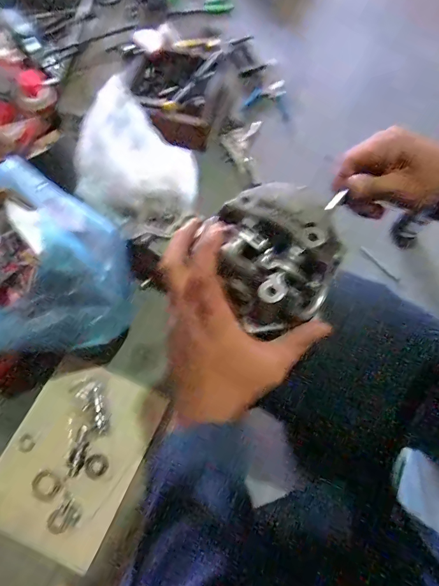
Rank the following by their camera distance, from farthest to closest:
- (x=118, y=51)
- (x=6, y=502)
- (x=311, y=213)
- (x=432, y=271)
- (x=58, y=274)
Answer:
(x=118, y=51)
(x=432, y=271)
(x=6, y=502)
(x=58, y=274)
(x=311, y=213)

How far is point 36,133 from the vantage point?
0.677 metres

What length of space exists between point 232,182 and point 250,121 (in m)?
0.201

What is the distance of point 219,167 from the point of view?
2.951 ft

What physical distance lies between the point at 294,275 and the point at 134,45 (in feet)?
3.243

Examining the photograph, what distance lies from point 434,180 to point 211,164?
0.632 meters

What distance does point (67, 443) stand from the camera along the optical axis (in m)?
0.688

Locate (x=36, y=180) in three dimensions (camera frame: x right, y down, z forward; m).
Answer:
(-0.290, -0.179, 0.585)

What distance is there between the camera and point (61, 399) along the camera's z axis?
71.1 cm

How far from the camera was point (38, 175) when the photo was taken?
0.589 metres

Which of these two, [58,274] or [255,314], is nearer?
[255,314]

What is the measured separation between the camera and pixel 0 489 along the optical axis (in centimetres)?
63.0

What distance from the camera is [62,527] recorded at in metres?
0.624

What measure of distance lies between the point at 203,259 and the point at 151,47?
895 mm

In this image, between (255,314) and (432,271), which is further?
(432,271)

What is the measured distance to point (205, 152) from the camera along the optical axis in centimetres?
87.8

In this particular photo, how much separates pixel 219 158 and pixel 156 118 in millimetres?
170

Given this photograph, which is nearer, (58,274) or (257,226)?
(257,226)

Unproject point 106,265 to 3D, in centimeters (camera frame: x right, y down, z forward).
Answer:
(-18.8, -4.6, 61.6)

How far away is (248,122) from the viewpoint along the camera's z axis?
96.8 centimetres

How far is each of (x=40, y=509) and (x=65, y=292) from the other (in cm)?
37.2

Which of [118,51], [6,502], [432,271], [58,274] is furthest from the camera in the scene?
[118,51]

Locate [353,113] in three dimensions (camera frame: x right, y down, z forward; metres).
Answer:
(0.588, -0.788, 1.581)
